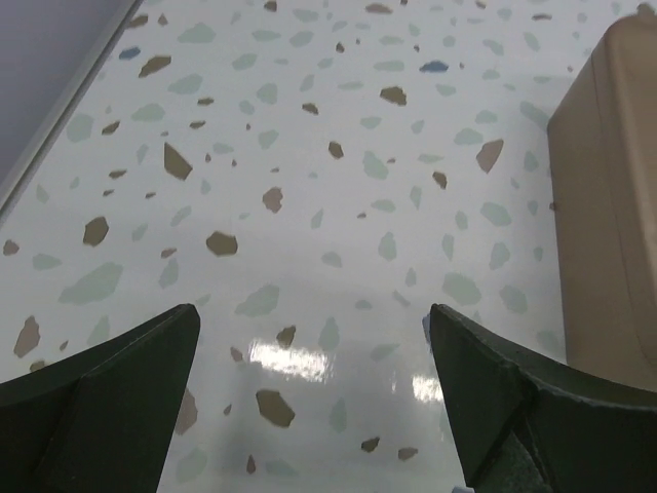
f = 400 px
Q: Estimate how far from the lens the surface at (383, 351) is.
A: 194 mm
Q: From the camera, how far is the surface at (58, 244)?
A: 225 mm
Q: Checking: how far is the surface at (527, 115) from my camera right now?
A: 252 mm
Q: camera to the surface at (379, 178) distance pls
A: 236 mm
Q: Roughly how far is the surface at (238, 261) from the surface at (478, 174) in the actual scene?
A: 147 mm
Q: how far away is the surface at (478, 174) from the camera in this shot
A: 234 mm
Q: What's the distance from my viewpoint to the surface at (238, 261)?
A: 217 mm
